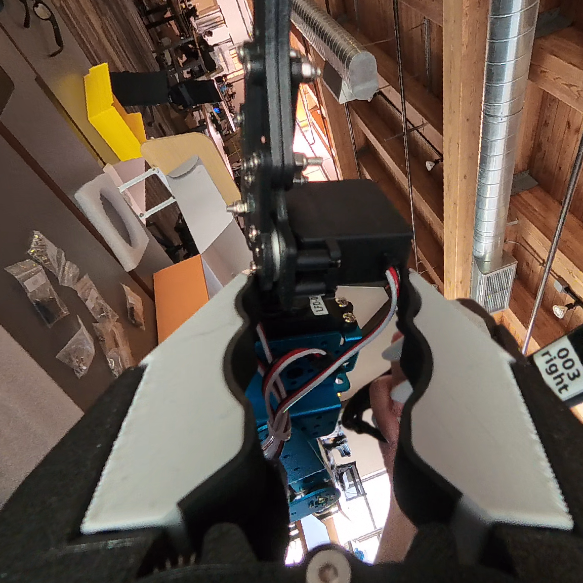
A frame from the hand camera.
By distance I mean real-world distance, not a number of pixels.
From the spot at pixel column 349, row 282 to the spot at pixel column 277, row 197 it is thirty-eight millimetres.
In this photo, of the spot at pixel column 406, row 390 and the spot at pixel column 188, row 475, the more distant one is the spot at pixel column 406, row 390.
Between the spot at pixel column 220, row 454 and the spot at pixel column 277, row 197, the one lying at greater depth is the spot at pixel column 277, row 197.
